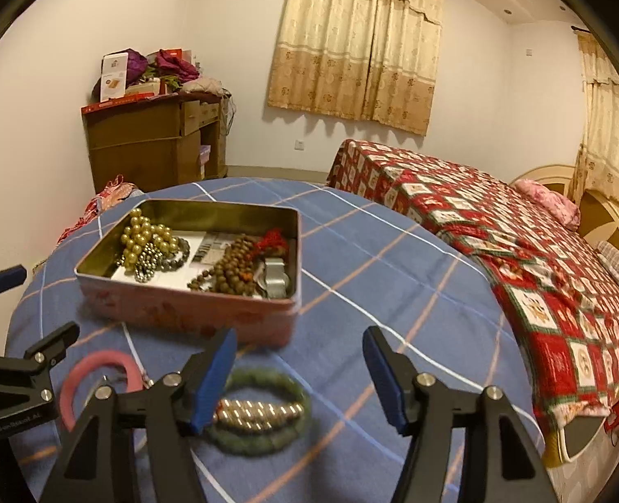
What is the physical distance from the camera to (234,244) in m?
0.253

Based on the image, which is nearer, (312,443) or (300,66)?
(312,443)

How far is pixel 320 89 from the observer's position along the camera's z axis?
1811mm

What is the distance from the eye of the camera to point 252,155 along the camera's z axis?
2.176m

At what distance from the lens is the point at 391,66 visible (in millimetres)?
1675

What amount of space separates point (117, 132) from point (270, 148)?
1465 mm

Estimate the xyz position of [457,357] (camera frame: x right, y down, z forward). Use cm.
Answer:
(13.6, 9.3, 18.3)

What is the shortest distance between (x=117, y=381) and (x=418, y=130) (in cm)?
259.8

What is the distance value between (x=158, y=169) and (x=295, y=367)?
48.18 inches

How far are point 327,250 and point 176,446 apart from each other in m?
0.273

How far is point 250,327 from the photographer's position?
169mm

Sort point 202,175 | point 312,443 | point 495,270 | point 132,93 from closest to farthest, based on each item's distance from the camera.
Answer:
point 312,443 < point 495,270 < point 132,93 < point 202,175

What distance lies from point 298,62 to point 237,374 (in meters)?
2.257

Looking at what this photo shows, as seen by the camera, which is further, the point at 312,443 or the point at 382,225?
the point at 382,225

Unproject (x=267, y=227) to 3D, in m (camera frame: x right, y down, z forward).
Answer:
(-0.050, -0.029, 0.294)

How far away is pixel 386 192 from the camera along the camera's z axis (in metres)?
0.814

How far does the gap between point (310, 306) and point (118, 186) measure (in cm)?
118.1

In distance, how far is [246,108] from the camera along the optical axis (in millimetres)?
1910

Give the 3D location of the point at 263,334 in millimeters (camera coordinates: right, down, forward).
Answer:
(-33, 61, 175)

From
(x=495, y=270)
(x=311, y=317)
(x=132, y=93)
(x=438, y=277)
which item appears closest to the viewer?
(x=311, y=317)

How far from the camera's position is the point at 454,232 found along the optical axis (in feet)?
1.497

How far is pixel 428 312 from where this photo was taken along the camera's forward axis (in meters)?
0.232

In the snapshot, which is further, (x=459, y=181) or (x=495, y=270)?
(x=459, y=181)
